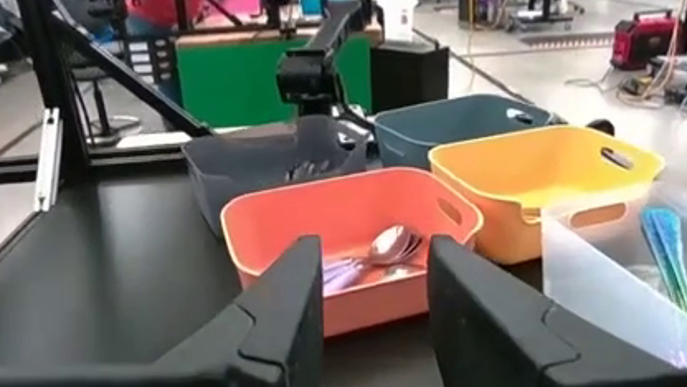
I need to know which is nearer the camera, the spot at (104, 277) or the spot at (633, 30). Looks like the spot at (104, 277).
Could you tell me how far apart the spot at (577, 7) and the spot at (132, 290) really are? ~567.9 cm
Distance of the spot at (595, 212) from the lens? It's roughly 47.0 cm from the lens.
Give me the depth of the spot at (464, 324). I'd say 8.5 cm.
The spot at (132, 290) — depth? About 51.0 cm.
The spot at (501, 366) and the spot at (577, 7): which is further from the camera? Probably the spot at (577, 7).
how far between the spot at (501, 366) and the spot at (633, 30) Estimated: 452.8 cm.
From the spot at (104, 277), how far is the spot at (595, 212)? 46.9 cm
